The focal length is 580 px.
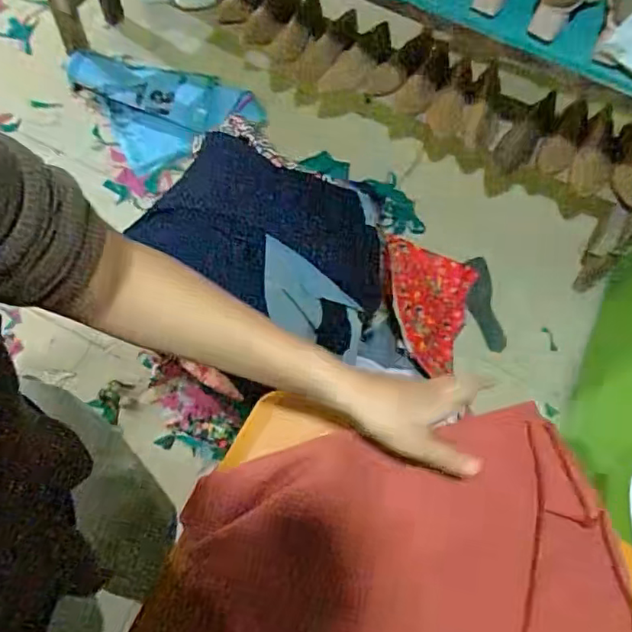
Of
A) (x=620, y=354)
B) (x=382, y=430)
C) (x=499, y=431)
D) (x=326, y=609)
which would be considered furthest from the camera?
(x=620, y=354)

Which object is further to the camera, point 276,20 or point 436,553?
point 276,20

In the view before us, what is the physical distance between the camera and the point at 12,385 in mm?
375

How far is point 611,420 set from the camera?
4.208 ft

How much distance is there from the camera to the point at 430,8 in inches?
39.12

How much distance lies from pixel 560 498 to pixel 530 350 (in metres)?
0.91

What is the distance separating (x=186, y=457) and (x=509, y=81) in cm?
130.3

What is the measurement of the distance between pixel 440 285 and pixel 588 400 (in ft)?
1.40

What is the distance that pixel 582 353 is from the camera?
1.35 meters

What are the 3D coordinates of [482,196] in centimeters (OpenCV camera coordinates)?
(45.0, -32.2, 156.4)

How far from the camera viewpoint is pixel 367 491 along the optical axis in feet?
1.64

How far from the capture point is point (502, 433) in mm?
561

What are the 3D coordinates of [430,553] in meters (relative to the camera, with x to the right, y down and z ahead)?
(0.097, 0.200, 0.490)

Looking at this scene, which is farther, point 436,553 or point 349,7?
point 349,7

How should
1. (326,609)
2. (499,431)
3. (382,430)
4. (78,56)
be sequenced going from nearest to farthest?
(382,430)
(326,609)
(499,431)
(78,56)

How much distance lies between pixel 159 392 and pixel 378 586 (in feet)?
2.98

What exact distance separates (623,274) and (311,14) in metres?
0.95

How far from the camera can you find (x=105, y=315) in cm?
40.7

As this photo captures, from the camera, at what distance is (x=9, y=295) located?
33.6 cm

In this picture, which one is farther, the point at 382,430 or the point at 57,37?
the point at 57,37

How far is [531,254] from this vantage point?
1563mm

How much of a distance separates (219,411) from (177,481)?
169 millimetres

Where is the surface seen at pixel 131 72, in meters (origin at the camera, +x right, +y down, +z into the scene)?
(-0.498, -0.656, 1.570)
